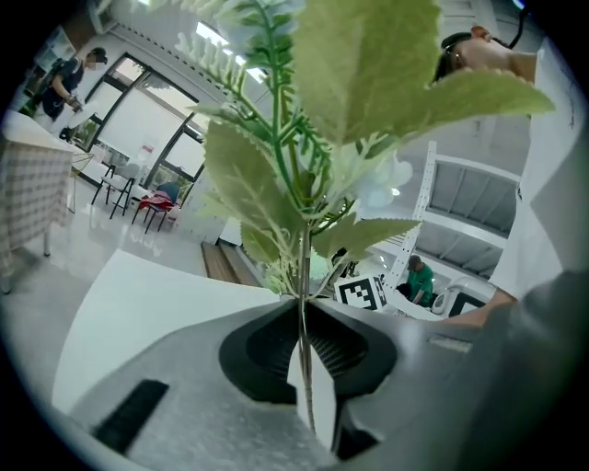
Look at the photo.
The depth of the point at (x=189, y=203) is 2.17 m.
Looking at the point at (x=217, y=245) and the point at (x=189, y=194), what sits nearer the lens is the point at (x=189, y=194).
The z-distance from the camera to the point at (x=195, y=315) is 0.24 m.
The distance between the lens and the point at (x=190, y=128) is 2.16 m.
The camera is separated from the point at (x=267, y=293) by 0.57 m.
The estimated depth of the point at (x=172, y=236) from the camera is 2.02 m.
